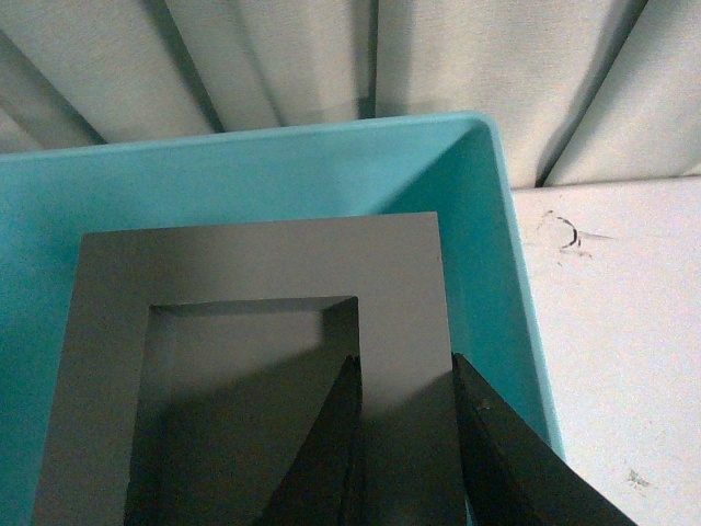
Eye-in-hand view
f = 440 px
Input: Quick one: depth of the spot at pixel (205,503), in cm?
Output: roughly 9.4 cm
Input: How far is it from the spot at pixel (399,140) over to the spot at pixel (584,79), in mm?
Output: roughly 100 mm
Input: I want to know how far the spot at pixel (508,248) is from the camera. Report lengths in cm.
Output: roughly 16.3 cm
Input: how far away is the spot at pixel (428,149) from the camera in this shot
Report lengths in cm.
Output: roughly 20.3 cm
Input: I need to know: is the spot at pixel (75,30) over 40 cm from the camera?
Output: no
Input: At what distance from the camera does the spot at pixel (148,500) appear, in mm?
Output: roughly 91 mm
